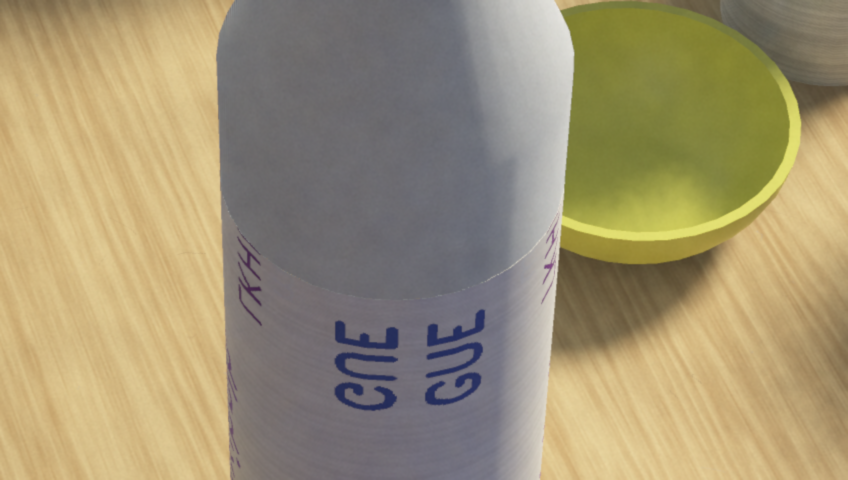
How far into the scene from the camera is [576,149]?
0.915m

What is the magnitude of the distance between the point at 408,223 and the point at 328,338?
4.3 centimetres

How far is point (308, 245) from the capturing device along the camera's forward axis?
67.7 centimetres

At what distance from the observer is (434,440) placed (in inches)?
28.41

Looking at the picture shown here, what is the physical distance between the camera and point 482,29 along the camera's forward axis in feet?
2.128

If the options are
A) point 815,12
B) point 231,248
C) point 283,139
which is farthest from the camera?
point 815,12

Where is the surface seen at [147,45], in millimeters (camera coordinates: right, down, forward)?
(-81, -57, 945)

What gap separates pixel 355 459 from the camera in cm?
72.6

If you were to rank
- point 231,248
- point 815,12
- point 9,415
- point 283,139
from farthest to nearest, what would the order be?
point 815,12 > point 9,415 > point 231,248 > point 283,139

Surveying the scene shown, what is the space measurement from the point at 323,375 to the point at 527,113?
0.273 feet

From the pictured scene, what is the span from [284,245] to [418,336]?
0.119ft

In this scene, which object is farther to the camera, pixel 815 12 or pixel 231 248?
pixel 815 12

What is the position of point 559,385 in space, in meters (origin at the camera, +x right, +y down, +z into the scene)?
(0.036, 0.039, 0.863)

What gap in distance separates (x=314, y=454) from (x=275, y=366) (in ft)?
0.086

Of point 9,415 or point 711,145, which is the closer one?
point 9,415

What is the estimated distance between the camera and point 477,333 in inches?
27.54

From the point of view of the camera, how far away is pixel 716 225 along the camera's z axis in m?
0.861

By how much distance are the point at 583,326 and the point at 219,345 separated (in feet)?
0.326

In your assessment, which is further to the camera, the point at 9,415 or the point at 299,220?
the point at 9,415

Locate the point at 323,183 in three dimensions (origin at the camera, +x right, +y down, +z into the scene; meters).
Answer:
(-0.021, -0.012, 0.661)

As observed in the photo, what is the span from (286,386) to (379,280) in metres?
0.050

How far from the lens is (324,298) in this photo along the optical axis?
0.687m

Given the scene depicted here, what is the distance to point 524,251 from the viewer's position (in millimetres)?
691
